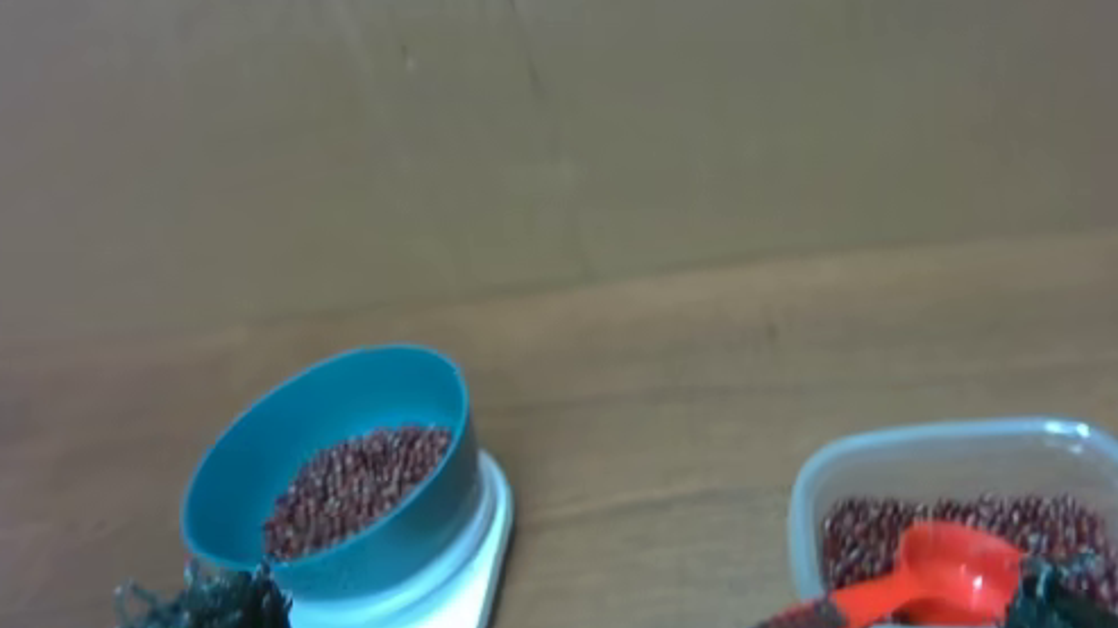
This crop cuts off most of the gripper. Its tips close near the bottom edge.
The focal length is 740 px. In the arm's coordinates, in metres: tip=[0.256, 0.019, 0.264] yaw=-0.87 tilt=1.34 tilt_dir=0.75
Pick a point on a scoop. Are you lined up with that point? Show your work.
Scoop: at (926, 579)
Where the gripper would land if lowered vertically: below the image
Offset right in the image ≈ 0.079 m
Offset up in the image ≈ 0.137 m
Image right, in the arm's axes = (cos(yaw), sin(yaw)) = (cos(-0.87), sin(-0.87)) = (0.645, -0.764)
Image up, in the arm's axes = (-sin(yaw), cos(yaw)) = (0.764, 0.645)
Move = offset right * image right + offset up * image up = 0.079 * (0.645, -0.764) + 0.137 * (0.764, 0.645) = (0.156, 0.028) m
Target = tip + move = (0.256, 0.019) + (0.156, 0.028) = (0.412, 0.047) m
Distance to move = sqrt(0.156^2 + 0.028^2) = 0.158 m
Lined up (within 0.02 m)? 0.158 >= 0.02, so no
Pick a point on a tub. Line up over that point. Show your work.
Tub: at (812, 502)
Where the gripper would land if lowered vertically: below the image
Offset right in the image ≈ 0.037 m
Offset up in the image ≈ 0.182 m
Image right, in the arm's axes = (cos(yaw), sin(yaw)) = (cos(-0.87), sin(-0.87)) = (0.645, -0.764)
Image up, in the arm's axes = (-sin(yaw), cos(yaw)) = (0.764, 0.645)
Move = offset right * image right + offset up * image up = 0.037 * (0.645, -0.764) + 0.182 * (0.764, 0.645) = (0.163, 0.089) m
Target = tip + move = (0.256, 0.019) + (0.163, 0.089) = (0.419, 0.108) m
Distance to move = sqrt(0.163^2 + 0.089^2) = 0.186 m
Already lined up (within 0.02 m)? 0.186 >= 0.02, so no
